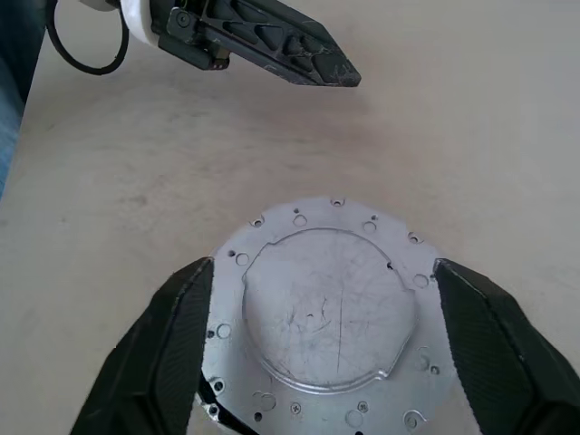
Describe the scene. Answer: A silvery metal disc with small holes around its rim lies on a light beige surface, between two black gripper fingers. Another black, tapered gripper finger on a partly visible white arm reaches in at the top. A bit of blue fabric shows at the left edge.
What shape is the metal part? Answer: Round and flat, like a disc
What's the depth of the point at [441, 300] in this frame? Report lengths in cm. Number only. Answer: 10
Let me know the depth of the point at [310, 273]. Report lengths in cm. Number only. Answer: 12
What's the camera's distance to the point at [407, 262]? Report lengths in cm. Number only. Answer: 11
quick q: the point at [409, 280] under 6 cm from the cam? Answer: Nope
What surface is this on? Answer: A plain, light beige surface
